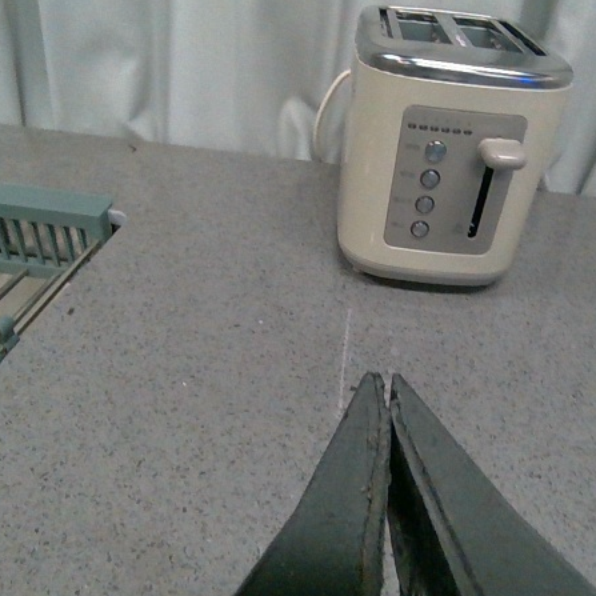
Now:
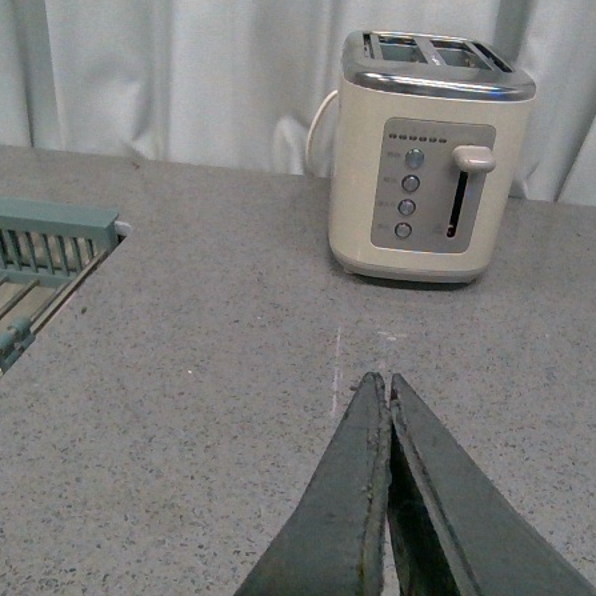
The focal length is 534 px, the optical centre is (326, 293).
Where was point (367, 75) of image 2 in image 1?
[385, 56]
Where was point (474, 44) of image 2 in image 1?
[500, 23]
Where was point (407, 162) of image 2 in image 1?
[427, 155]
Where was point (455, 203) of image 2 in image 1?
[478, 201]
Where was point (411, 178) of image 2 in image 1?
[430, 172]
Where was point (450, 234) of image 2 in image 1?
[470, 233]
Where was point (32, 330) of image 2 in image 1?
[16, 330]
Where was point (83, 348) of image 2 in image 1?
[69, 355]
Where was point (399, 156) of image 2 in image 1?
[418, 148]
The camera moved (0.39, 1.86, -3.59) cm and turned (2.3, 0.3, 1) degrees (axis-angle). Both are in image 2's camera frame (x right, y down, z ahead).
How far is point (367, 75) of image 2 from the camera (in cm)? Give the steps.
In image 1: (385, 56)
Lens distortion: small
Without the rotation = (385, 56) rotated by (-2.3, -0.3, -1) degrees = (377, 80)
Shift in x = 377 - 367 = 10 px
Pixels from centre = 377 - 326 = 51 px
Depth = (focal length × move right - pixels from centre × move ahead) / shift = (534 × 0.39 - 51 × (-3.59)) / 10 = (208.26 - (-183.09)) / 10 = 391.35 / 10 = 39.1 cm
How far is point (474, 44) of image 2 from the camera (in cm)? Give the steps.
In image 1: (500, 23)
Lens distortion: small
Without the rotation = (500, 23) rotated by (-2.3, -0.3, -1) degrees = (489, 47)
Shift in x = 489 - 474 = 15 px
Pixels from centre = 489 - 326 = 163 px
Depth = (focal length × move right - pixels from centre × move ahead) / shift = (534 × 0.39 - 163 × (-3.59)) / 15 = (208.26 - (-585.17)) / 15 = 793.43 / 15 = 52.9 cm
